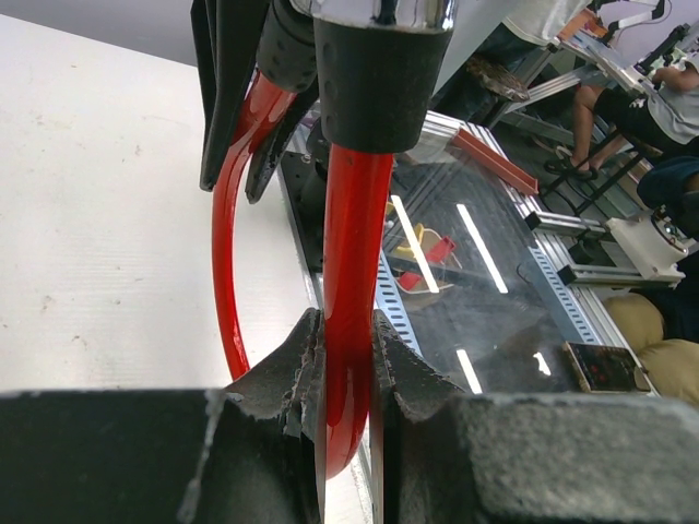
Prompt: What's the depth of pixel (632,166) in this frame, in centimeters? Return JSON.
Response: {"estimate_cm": 285.2}

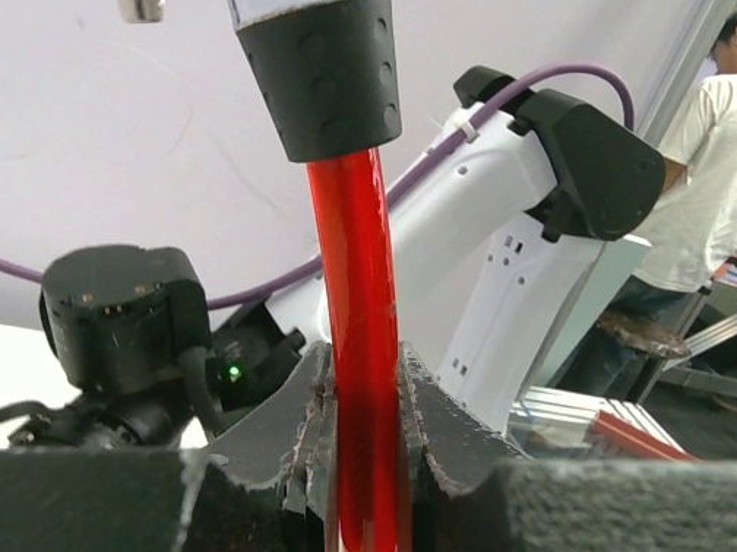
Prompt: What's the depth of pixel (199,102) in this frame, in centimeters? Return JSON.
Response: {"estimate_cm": 61.8}

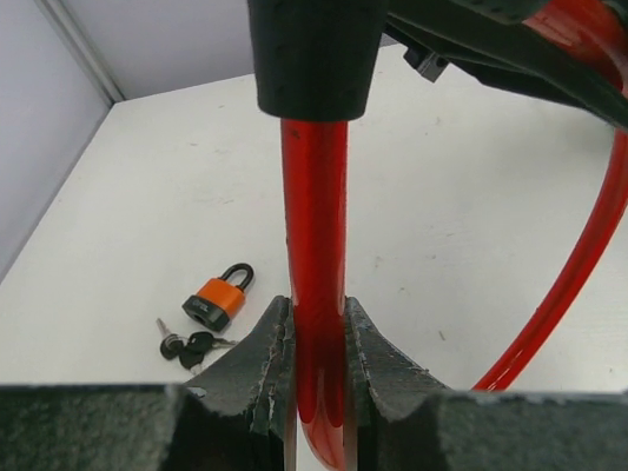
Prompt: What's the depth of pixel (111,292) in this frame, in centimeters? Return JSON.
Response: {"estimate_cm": 50.0}

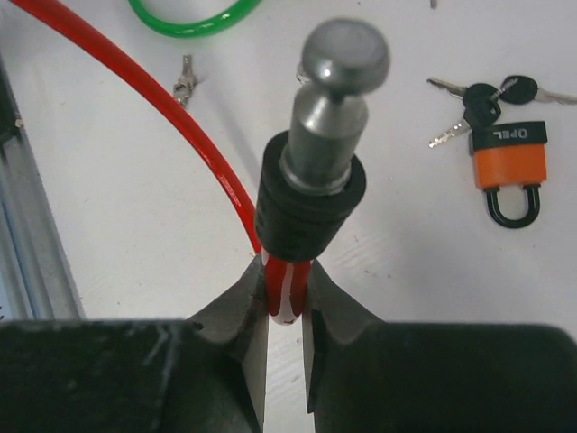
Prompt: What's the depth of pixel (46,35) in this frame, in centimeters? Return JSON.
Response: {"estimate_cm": 42.8}

